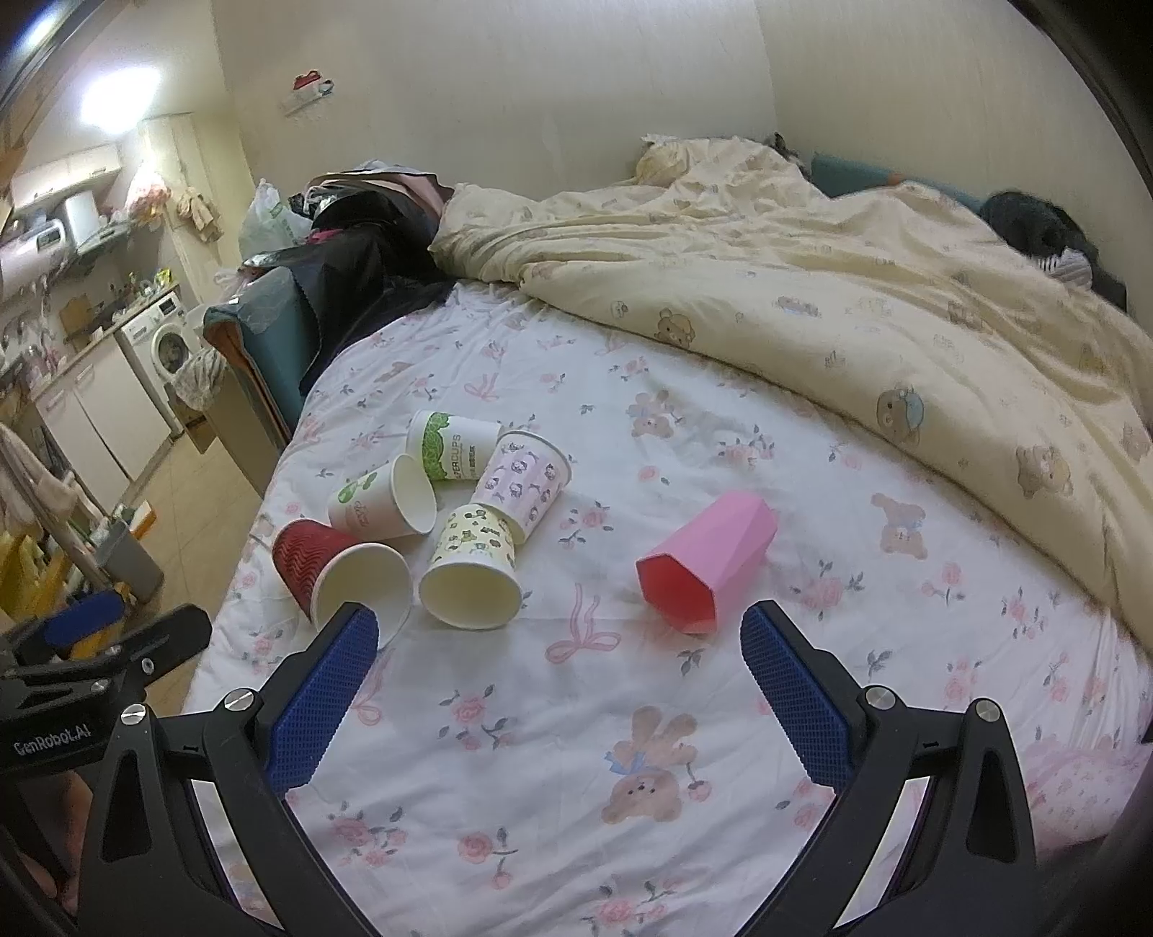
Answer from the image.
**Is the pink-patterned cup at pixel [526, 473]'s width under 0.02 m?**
no

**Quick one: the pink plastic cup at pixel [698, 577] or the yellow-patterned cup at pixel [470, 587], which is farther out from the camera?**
the yellow-patterned cup

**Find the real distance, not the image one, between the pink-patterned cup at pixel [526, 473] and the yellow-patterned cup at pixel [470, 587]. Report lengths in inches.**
approx. 4 in

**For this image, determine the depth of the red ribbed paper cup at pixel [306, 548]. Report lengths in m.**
approx. 0.29 m

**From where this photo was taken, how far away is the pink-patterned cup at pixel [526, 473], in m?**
approx. 0.34 m

